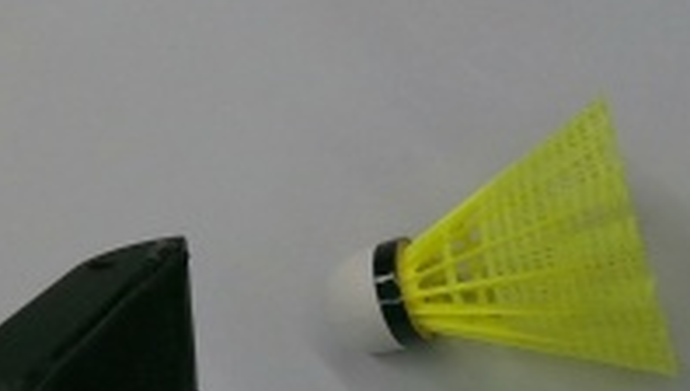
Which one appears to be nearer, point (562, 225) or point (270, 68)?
point (562, 225)

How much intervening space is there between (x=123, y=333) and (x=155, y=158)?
0.556 ft

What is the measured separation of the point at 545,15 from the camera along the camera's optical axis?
249 mm

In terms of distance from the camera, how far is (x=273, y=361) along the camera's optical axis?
197mm

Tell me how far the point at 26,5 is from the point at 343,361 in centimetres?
18.9

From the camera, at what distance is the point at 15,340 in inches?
2.86

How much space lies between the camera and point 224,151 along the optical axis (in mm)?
239

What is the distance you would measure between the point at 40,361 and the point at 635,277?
10.9 centimetres

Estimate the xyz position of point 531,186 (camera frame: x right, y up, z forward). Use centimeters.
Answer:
(4.0, 0.2, 15.7)

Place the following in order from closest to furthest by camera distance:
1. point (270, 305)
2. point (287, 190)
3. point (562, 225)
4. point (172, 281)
1. point (172, 281)
2. point (562, 225)
3. point (270, 305)
4. point (287, 190)

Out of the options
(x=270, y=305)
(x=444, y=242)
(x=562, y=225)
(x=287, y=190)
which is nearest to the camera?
(x=562, y=225)

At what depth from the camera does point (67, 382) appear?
0.069 metres

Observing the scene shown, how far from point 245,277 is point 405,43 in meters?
0.095

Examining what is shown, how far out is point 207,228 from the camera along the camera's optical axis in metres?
0.224

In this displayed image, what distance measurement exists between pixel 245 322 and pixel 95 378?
132 mm

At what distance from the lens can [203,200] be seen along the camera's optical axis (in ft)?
0.755

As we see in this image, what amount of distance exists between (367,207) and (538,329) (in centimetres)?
7.2

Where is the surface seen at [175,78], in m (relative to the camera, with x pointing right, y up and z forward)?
(-0.054, 0.038, 0.261)

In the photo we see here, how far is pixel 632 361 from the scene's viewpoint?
0.155 metres

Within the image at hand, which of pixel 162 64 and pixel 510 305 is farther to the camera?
pixel 162 64

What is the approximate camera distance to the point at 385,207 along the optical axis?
0.217 m

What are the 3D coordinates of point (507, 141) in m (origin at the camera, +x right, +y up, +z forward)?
(0.048, 0.016, 0.222)
